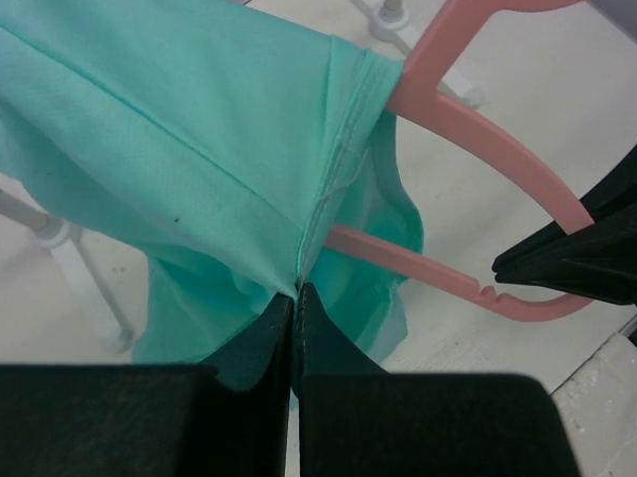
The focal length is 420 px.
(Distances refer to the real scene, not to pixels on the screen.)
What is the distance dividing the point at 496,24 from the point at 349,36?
0.748ft

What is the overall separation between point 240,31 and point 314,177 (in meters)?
0.06

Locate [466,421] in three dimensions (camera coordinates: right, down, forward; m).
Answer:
(0.012, 0.014, 0.033)

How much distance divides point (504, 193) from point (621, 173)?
1.120ft

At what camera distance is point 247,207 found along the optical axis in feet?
0.46

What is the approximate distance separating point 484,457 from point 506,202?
0.59 metres

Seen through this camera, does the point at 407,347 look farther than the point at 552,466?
Yes

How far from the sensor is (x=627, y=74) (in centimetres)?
61.0

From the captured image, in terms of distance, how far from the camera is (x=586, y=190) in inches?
22.25

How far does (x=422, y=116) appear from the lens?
0.17 m

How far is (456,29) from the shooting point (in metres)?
0.15

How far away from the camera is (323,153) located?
0.456ft

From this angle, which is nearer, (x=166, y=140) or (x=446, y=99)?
(x=166, y=140)

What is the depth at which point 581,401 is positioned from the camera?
1.608 ft

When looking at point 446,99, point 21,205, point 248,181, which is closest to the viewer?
point 248,181

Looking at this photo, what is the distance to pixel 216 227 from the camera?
14.0 centimetres

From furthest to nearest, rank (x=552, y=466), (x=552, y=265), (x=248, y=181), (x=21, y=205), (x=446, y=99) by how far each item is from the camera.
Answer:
(x=21, y=205) → (x=552, y=265) → (x=446, y=99) → (x=248, y=181) → (x=552, y=466)

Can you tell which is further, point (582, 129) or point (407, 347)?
point (582, 129)

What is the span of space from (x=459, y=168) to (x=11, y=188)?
627 millimetres

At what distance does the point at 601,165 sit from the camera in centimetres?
57.4

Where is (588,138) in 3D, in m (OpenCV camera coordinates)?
(0.384, -0.142, 0.585)

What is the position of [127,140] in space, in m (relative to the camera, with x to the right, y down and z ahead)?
(-0.066, -0.033, 0.141)

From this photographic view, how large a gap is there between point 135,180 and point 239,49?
60 millimetres
